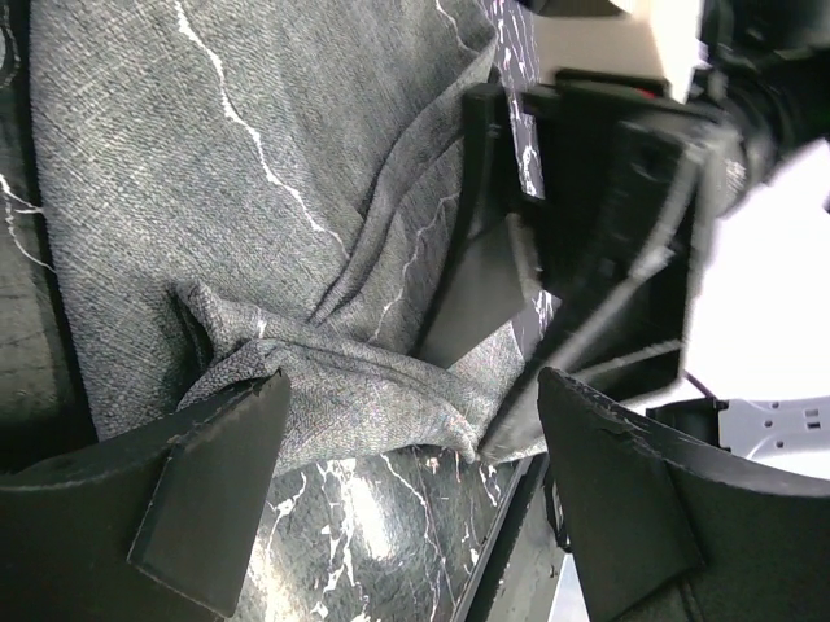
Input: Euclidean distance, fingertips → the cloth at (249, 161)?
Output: Looks like 8.2 centimeters.
